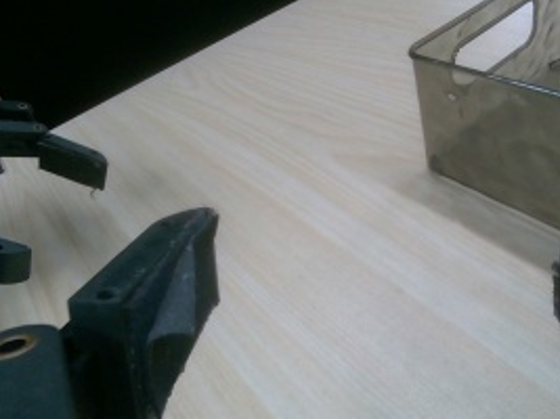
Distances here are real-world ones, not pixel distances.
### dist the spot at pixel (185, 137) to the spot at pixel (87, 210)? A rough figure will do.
around 9 cm

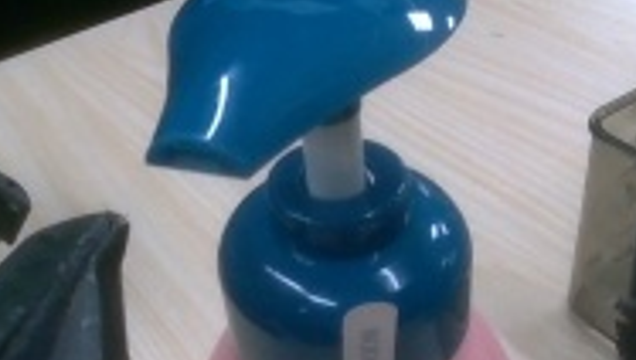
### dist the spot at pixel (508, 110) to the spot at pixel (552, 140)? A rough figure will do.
around 3 cm

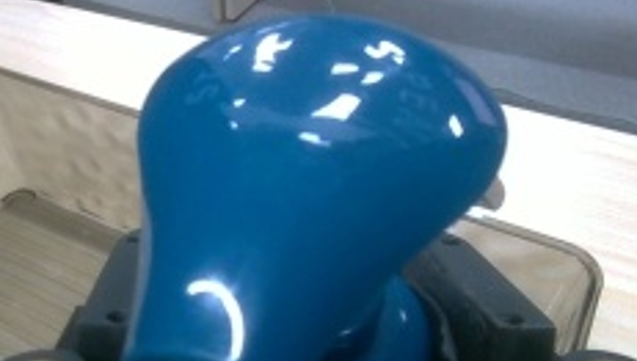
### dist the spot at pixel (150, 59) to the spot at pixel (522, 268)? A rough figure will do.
around 30 cm

